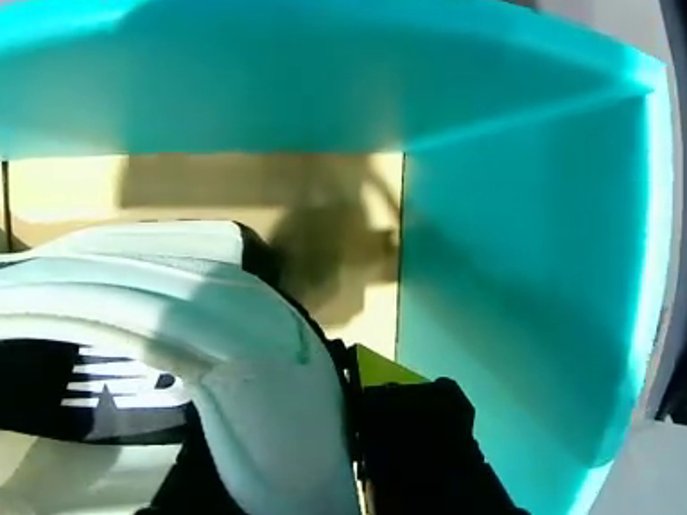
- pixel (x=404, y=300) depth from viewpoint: 177 millimetres
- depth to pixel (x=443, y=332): 137 millimetres
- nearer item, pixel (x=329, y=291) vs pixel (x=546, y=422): Pixel (x=546, y=422)
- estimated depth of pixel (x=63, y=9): 28 millimetres
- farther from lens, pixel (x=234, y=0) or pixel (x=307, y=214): Pixel (x=307, y=214)
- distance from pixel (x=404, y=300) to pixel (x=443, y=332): 42 millimetres
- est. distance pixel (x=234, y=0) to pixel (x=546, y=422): 102 millimetres
